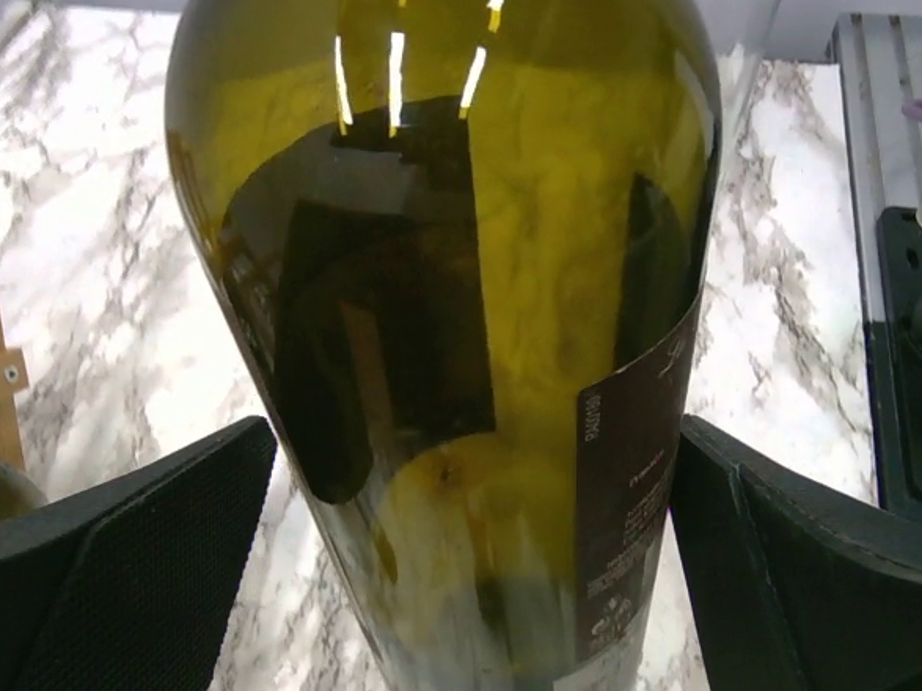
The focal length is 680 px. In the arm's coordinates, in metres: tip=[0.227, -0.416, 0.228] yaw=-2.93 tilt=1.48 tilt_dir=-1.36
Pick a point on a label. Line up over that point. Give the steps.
Label: at (627, 409)
Spot straight below the gripper: (465, 431)
Offset right in the image ≈ 0.027 m
Offset up in the image ≈ -0.023 m, after correcting for the viewing angle (in raw pixels, the point is above the landing spot)
Image right, in the arm's axes = (cos(yaw), sin(yaw)) = (cos(-2.93), sin(-2.93)) = (-0.978, -0.210)
Image up, in the arm's axes = (-sin(yaw), cos(yaw)) = (0.210, -0.978)
Move = offset right × image right + offset up × image up = 0.027 × (-0.978, -0.210) + (-0.023) × (0.210, -0.978) = (-0.031, 0.017) m
New position = tip + move = (0.227, -0.416) + (-0.031, 0.017) = (0.196, -0.399) m
Length of the move = √((-0.031)² + 0.017²) = 0.035 m
Lined up before the move (within 0.02 m)? 0.035 ≥ 0.02, so no
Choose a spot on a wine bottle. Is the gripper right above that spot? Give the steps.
Wine bottle: at (443, 116)
Spot straight below the gripper: (465, 431)
Offset right in the image ≈ 0.006 m, after correcting for the viewing angle (in raw pixels, the point is left of the landing spot)
Offset up in the image ≈ -0.010 m, after correcting for the viewing angle (in raw pixels, the point is above the landing spot)
Image right, in the arm's axes = (cos(yaw), sin(yaw)) = (cos(-2.93), sin(-2.93)) = (-0.978, -0.210)
Image up, in the arm's axes = (-sin(yaw), cos(yaw)) = (0.210, -0.978)
Move = offset right × image right + offset up × image up = 0.006 × (-0.978, -0.210) + (-0.010) × (0.210, -0.978) = (-0.008, 0.009) m
New position = tip + move = (0.227, -0.416) + (-0.008, 0.009) = (0.219, -0.407) m
Length of the move = √((-0.008)² + 0.009²) = 0.012 m
Lined up (within 0.02 m)? 0.012 < 0.02, so yes
